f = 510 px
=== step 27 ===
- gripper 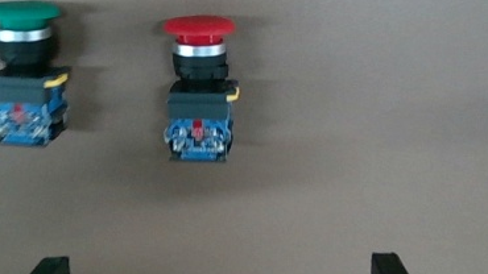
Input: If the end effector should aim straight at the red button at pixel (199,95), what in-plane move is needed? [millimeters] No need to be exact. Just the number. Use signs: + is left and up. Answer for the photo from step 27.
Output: (18, 37)
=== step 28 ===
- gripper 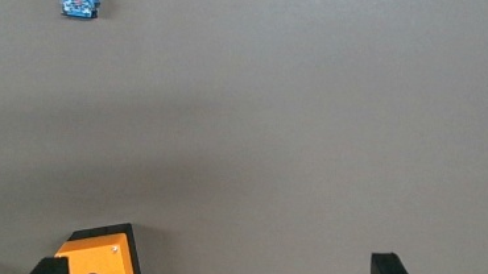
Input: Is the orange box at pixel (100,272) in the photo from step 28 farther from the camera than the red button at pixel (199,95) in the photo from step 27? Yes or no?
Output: Yes.
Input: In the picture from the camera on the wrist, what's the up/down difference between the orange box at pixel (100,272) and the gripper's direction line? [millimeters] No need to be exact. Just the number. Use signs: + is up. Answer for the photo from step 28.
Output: -193
